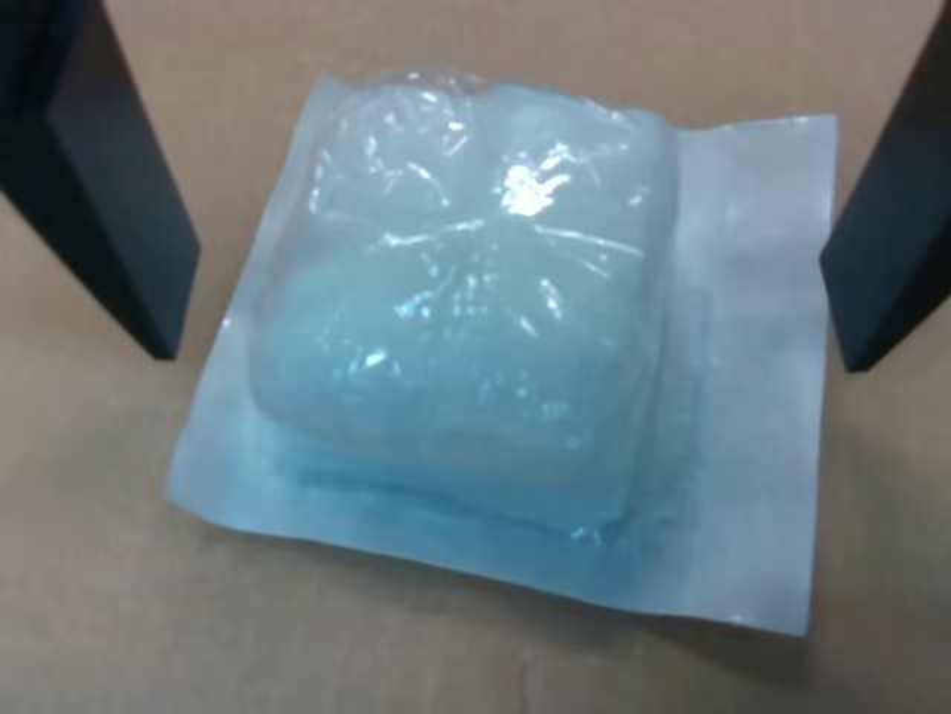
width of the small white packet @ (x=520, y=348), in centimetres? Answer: Just about 8.8 centimetres.
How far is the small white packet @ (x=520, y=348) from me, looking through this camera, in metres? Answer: Roughly 0.108 metres.
